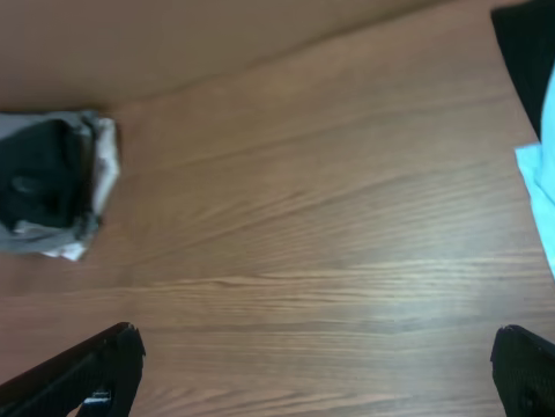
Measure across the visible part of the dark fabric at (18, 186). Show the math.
Real span ≈ 16.2 cm
Endpoints: (16, 132), (20, 220)
Span in the image = √((20 − 16)² + (220 − 132)²) = 88 px
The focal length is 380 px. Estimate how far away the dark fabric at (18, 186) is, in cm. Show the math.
Depth = focal length × real span / span in the image = 380 × 16.2 / 88 = 70.0 cm
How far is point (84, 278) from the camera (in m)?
0.710
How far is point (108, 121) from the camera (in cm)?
73.8
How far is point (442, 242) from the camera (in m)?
0.484
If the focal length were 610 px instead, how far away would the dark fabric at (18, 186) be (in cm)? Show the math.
Depth = focal length × real span / span in the image = 610 × 16.2 / 88 = 112.3 cm
